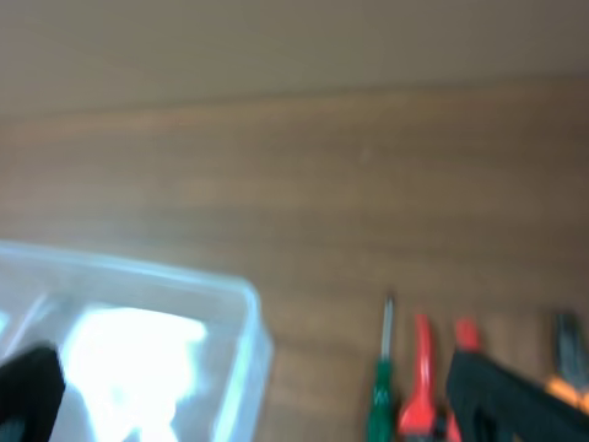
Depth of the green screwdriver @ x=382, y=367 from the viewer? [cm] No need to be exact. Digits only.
33
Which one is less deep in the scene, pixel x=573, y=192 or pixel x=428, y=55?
pixel x=573, y=192
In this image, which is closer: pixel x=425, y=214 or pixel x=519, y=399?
pixel x=519, y=399
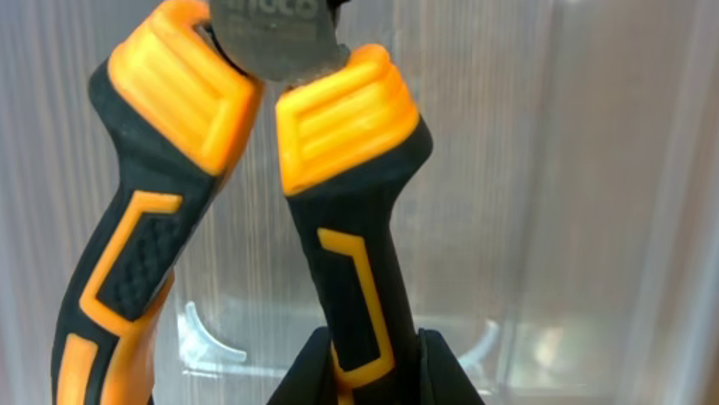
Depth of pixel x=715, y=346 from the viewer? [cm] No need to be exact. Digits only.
21
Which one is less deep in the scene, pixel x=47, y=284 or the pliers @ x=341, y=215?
pliers @ x=341, y=215
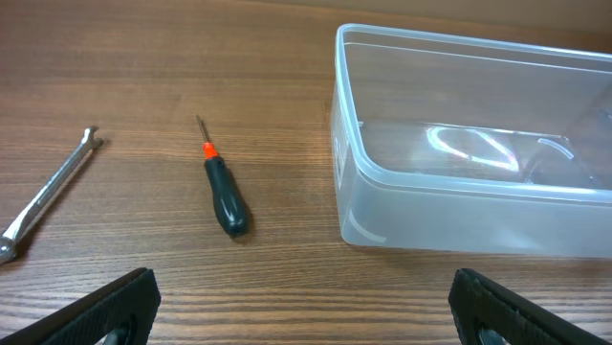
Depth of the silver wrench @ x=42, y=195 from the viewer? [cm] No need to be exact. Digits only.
24
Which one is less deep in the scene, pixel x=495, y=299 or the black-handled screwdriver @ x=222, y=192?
pixel x=495, y=299
